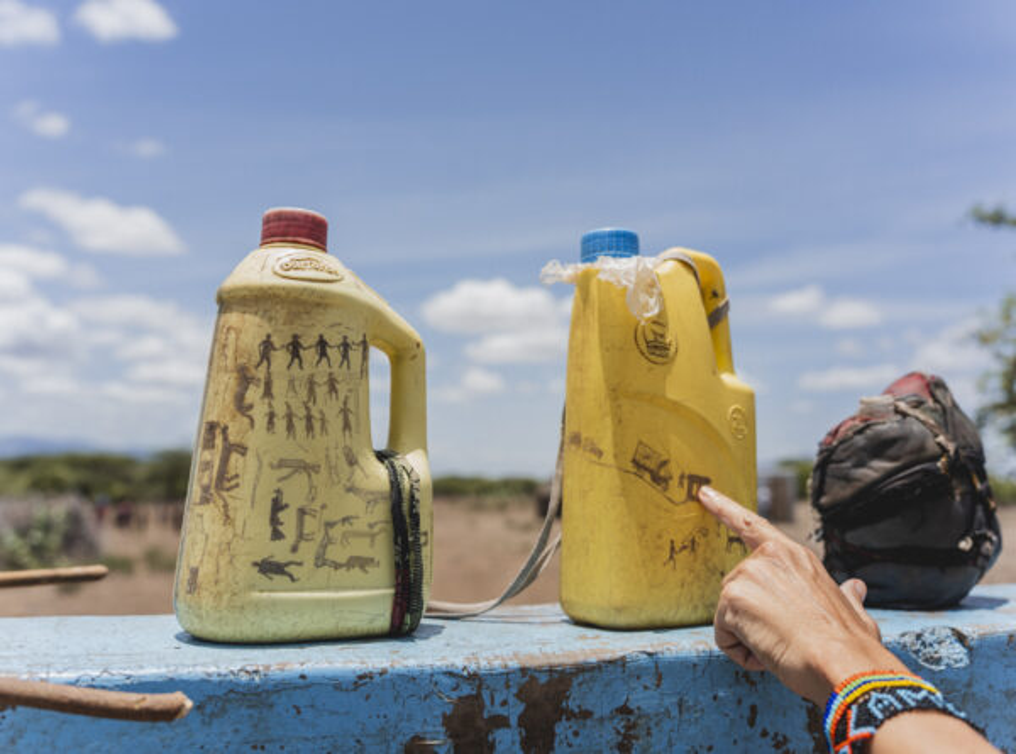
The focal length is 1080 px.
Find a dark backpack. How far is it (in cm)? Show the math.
Position in the image: (906, 497)
Edges: (894, 382), (918, 609)
Span in pixels = √((918 − 894)² + (609 − 382)²) = 228 px
Physical span ≈ 18.7 cm
Distance from the camera = focal length × physical span ÷ span in pixels = 1080 × 18.7 ÷ 228 = 88.6 cm
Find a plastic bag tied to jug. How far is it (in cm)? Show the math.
Position in the image: (618, 277)
Edges: (546, 265), (659, 288)
Span in pixels = √((659 − 546)² + (288 − 265)²) = 115 px
Physical span ≈ 8.6 cm
Distance from the camera = focal length × physical span ÷ span in pixels = 1080 × 8.6 ÷ 115 = 80.8 cm
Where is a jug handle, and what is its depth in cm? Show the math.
Position in the image: (403, 383)
Edges: (393, 312), (415, 465)
Span in pixels = √((415 − 393)² + (465 − 312)²) = 155 px
Physical span ≈ 11.5 cm
Distance from the camera = focal length × physical span ÷ span in pixels = 1080 × 11.5 ÷ 155 = 80.1 cm
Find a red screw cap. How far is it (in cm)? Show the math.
Position in the image: (295, 227)
Edges: (261, 222), (327, 232)
Span in pixels = √((327 − 261)² + (232 − 222)²) = 67 px
Physical span ≈ 4.8 cm
Distance from the camera = focal length × physical span ÷ span in pixels = 1080 × 4.8 ÷ 67 = 77.4 cm
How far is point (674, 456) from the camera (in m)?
0.804
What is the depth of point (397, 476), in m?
0.757
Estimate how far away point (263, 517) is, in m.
0.715
